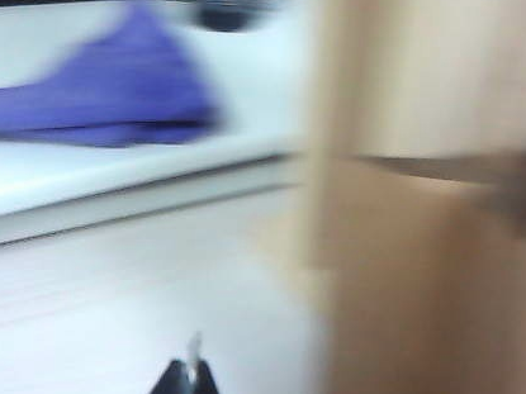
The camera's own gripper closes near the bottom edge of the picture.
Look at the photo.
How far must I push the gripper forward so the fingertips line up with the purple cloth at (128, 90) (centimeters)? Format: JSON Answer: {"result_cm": 27.0}
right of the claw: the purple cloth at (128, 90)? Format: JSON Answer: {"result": false}
